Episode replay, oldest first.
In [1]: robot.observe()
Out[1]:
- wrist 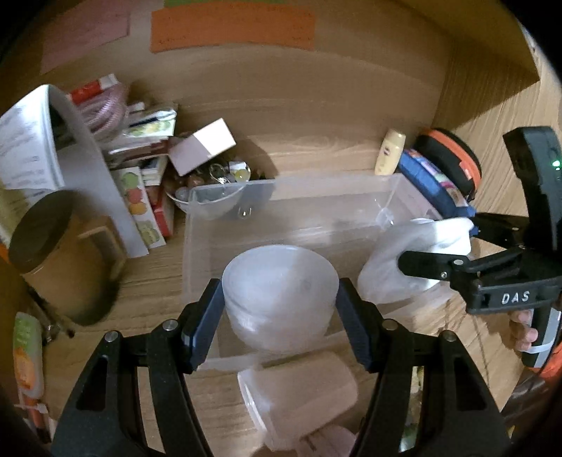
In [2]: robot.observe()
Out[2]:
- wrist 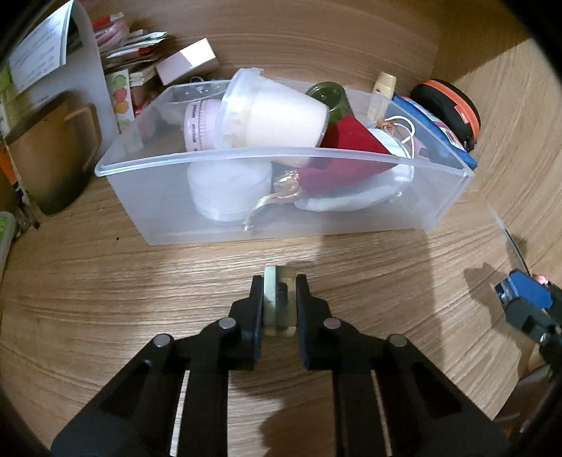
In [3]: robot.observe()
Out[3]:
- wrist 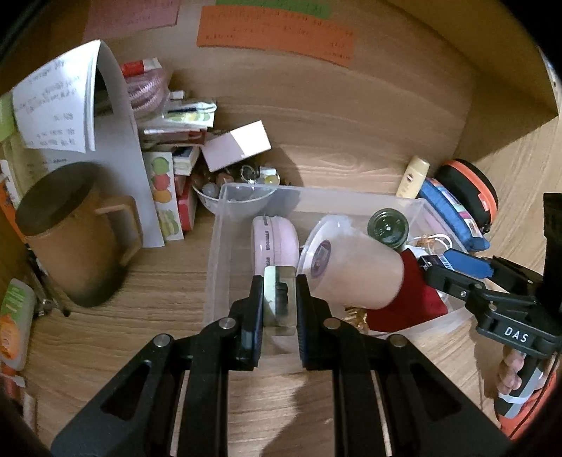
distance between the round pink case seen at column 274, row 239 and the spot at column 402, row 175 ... 34 cm
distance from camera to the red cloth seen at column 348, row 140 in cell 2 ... 15 cm
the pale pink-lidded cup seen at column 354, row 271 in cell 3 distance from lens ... 13 cm
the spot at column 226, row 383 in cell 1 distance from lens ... 14 cm
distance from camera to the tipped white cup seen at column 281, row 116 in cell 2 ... 12 cm
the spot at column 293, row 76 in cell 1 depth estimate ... 24 cm
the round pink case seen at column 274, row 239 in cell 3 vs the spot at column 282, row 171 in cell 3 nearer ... the round pink case seen at column 274, row 239 in cell 3
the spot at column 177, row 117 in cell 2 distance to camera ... 21 cm
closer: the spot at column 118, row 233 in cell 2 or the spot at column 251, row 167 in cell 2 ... the spot at column 251, row 167 in cell 2
